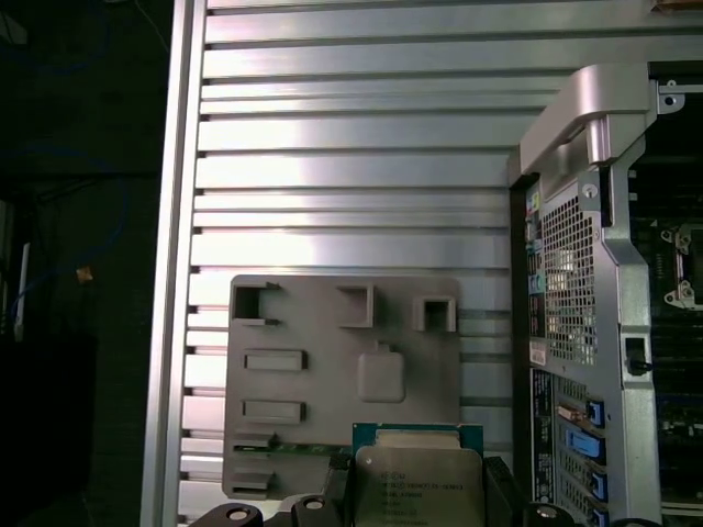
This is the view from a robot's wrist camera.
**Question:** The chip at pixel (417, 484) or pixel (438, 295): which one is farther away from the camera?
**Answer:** Between pixel (438, 295) and the chip at pixel (417, 484), the one that lies farther from the camera is pixel (438, 295).

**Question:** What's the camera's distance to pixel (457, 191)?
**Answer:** In camera coordinates, pixel (457, 191) has a depth of 417 millimetres.

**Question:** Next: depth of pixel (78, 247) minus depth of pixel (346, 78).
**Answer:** Compared with pixel (346, 78), pixel (78, 247) is farther from the lens by 860 millimetres.

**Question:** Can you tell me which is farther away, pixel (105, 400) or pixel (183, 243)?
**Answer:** Of pixel (105, 400) and pixel (183, 243), the one sitting further away is pixel (105, 400).

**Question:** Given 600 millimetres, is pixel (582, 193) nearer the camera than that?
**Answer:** Yes

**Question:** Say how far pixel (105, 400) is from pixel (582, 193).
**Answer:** The vector from pixel (105, 400) to pixel (582, 193) has a length of 1379 millimetres.

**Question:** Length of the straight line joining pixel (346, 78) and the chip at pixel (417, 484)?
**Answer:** Taking depth into account, pixel (346, 78) and the chip at pixel (417, 484) are 397 millimetres apart.

